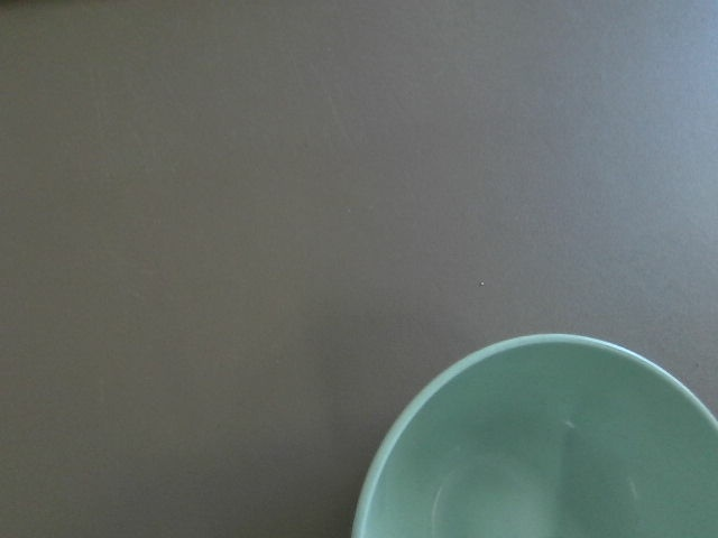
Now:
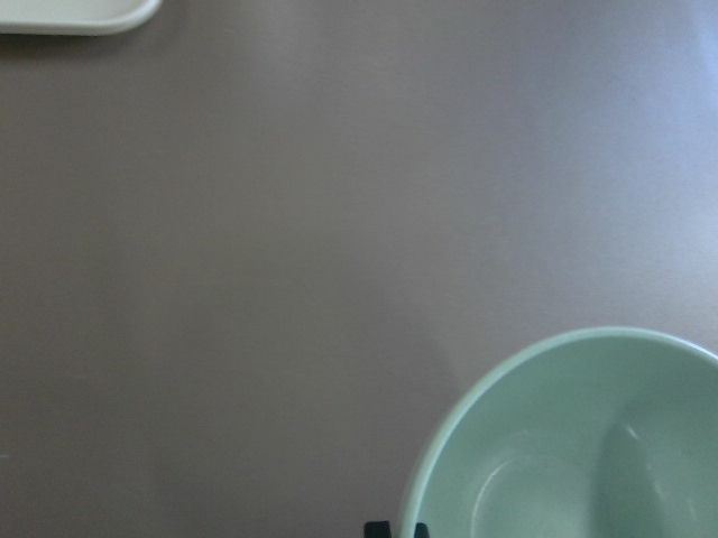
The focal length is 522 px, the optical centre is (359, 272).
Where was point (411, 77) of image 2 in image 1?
out of view
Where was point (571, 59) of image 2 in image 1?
out of view
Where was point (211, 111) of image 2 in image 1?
out of view
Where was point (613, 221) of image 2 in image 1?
out of view
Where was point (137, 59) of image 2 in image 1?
out of view
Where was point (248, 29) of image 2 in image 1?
out of view
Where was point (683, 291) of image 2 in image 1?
out of view
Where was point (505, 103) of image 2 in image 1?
out of view
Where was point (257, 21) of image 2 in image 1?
out of view
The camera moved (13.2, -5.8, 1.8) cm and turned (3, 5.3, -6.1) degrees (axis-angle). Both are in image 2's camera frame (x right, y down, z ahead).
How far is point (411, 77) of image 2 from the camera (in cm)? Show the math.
Match in image 1: out of view, so can't triangulate
Depth by eye ~ 28.9 cm
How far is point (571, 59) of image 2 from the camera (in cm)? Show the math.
Match in image 1: out of view, so can't triangulate
Depth by eye ~ 32.5 cm
